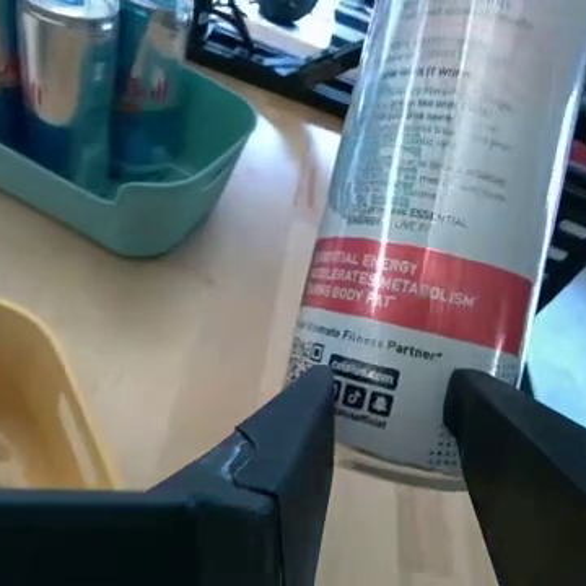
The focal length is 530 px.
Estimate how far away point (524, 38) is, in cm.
10.8
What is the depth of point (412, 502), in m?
0.319
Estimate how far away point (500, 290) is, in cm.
10.6
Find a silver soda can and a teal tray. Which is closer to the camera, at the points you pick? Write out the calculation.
Silver soda can: pixel (67, 26), depth ≈ 28.0 cm
Teal tray: pixel (139, 220), depth ≈ 32.0 cm
Depths: 28.0 < 32.0
Closer: silver soda can
